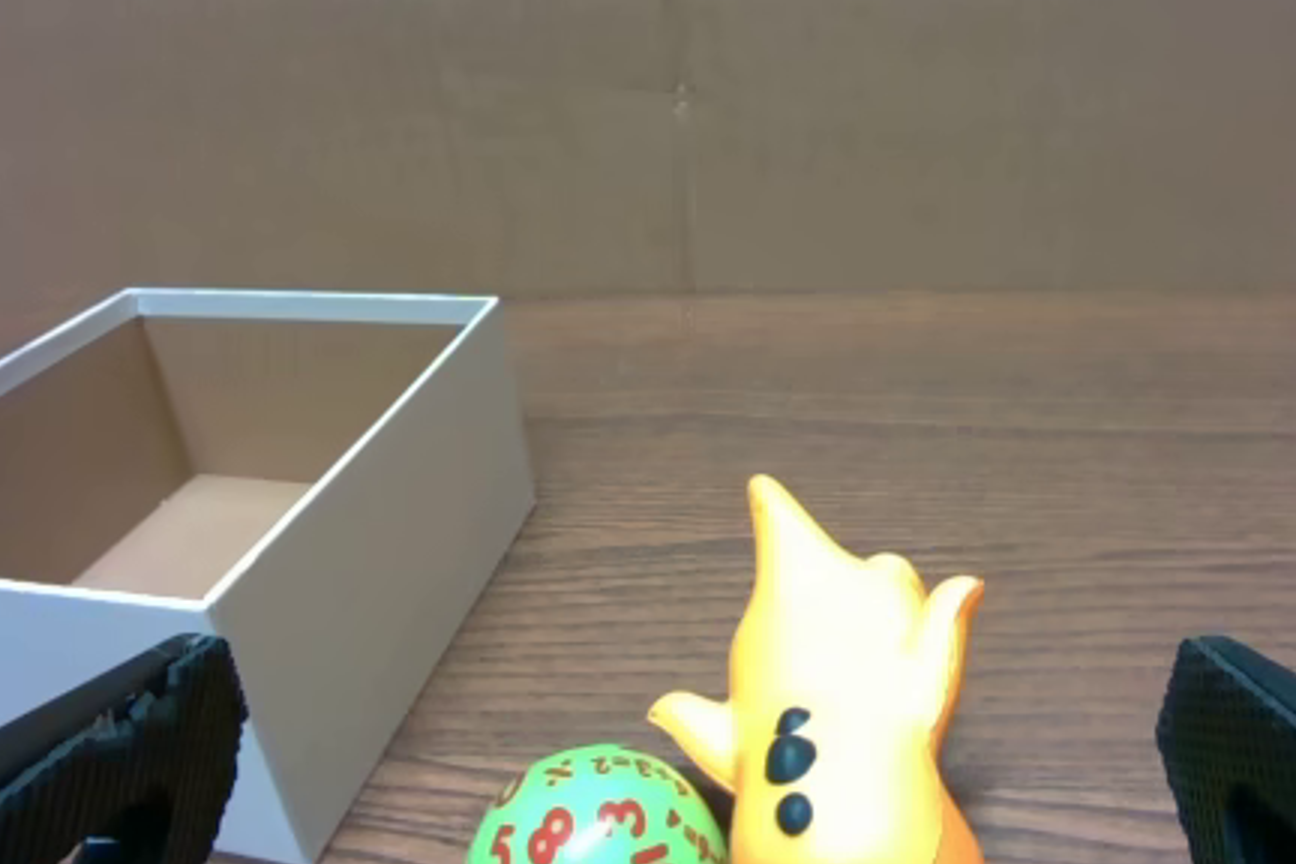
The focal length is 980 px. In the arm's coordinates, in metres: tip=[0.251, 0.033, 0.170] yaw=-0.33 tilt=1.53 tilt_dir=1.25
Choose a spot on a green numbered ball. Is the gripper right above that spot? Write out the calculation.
Green numbered ball: pixel (598, 820)
Where the gripper would land: below the picture
Error right in the picture ≈ -0.031 m
Error up in the picture ≈ 0.077 m
Picture right, in the arm's axes = (cos(yaw), sin(yaw)) = (cos(-0.33), sin(-0.33)) = (0.946, -0.324)
Picture up, in the arm's axes = (-sin(yaw), cos(yaw)) = (0.324, 0.946)
Move = error right * picture right + error up * picture up = -0.031 * (0.946, -0.324) + 0.077 * (0.324, 0.946) = (-0.004, 0.083) m
Target = tip + move = (0.251, 0.033) + (-0.004, 0.083) = (0.247, 0.116) m
Distance to move = sqrt((-0.004)^2 + 0.083^2) = 0.083 m
Lined up (within 0.02 m)? 0.083 >= 0.02, so no
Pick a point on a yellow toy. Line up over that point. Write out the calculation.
Yellow toy: pixel (820, 742)
Where the gripper would land: below the picture
Error right in the picture ≈ 0.022 m
Error up in the picture ≈ 0.099 m
Picture right, in the arm's axes = (cos(yaw), sin(yaw)) = (cos(-0.33), sin(-0.33)) = (0.946, -0.324)
Picture up, in the arm's axes = (-sin(yaw), cos(yaw)) = (0.324, 0.946)
Move = error right * picture right + error up * picture up = 0.022 * (0.946, -0.324) + 0.099 * (0.324, 0.946) = (0.053, 0.087) m
Target = tip + move = (0.251, 0.033) + (0.053, 0.087) = (0.304, 0.120) m
Distance to move = sqrt(0.053^2 + 0.087^2) = 0.102 m
Lined up already (within 0.02 m)? 0.102 >= 0.02, so no
